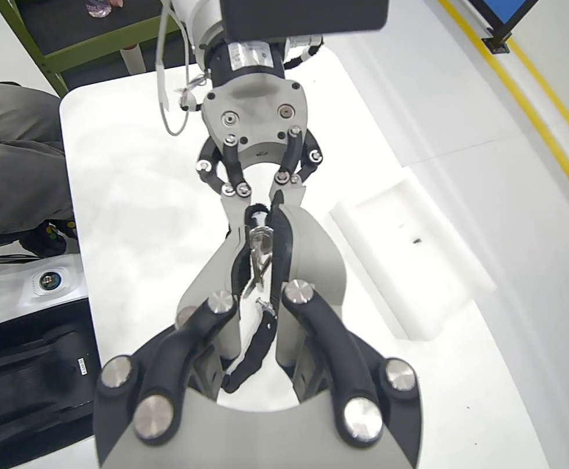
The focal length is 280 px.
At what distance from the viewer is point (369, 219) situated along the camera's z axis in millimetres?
495

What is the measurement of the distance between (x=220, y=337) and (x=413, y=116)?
65.52 inches

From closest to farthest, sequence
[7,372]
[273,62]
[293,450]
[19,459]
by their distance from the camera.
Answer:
[293,450] → [273,62] → [19,459] → [7,372]

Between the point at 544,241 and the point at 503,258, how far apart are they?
1.053 feet

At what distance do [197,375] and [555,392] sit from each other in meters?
1.71

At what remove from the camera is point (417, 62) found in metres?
1.61

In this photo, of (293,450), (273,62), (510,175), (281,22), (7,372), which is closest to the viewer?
(293,450)

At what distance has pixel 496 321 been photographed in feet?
3.85

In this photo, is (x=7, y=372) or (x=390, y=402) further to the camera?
(x=7, y=372)

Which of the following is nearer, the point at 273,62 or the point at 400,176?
the point at 273,62

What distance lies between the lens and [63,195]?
1.900 ft

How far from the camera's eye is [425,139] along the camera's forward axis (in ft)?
4.64

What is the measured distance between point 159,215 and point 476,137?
1718mm

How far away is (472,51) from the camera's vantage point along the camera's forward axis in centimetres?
178.2

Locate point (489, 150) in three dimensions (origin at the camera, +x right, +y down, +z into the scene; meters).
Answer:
(1.119, -0.457, 1.491)

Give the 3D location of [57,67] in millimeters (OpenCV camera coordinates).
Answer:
(-652, -478, 708)

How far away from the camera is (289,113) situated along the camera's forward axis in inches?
7.54

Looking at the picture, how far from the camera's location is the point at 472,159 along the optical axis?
1.44 metres

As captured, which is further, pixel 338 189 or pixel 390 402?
pixel 338 189

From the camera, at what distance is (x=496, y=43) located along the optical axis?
69.78 inches

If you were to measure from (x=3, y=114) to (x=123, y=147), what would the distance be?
0.36m

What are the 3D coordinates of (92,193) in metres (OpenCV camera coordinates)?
(-0.328, -0.068, 0.443)

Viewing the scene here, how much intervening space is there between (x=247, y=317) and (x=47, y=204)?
52.1 centimetres
